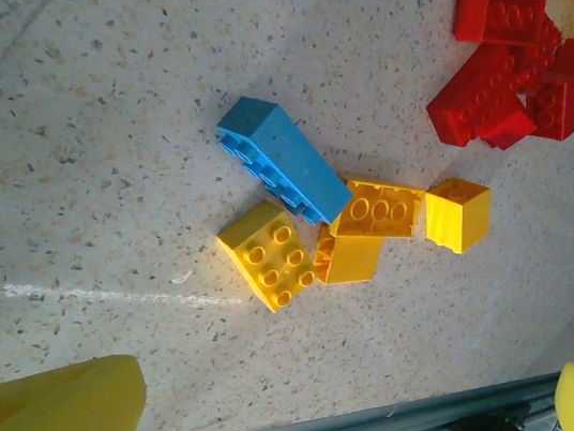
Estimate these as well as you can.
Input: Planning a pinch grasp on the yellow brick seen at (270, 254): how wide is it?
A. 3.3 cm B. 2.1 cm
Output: A.
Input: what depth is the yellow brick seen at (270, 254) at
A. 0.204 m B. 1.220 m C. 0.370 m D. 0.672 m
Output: A.
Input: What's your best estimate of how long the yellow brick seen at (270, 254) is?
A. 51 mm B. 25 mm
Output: A.
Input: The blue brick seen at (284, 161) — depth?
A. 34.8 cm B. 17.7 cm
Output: B.
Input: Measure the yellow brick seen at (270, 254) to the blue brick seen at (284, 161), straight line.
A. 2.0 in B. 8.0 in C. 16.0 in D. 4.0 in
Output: A.
